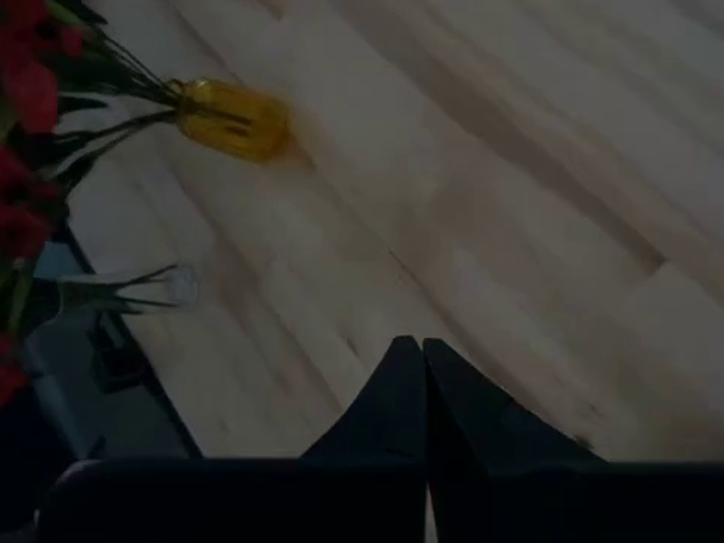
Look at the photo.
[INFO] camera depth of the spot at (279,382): 490 millimeters
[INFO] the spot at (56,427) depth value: 2326 millimeters
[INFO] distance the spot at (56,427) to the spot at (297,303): 2416 millimeters
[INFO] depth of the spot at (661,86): 311 millimeters
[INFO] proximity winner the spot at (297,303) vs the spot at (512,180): the spot at (512,180)
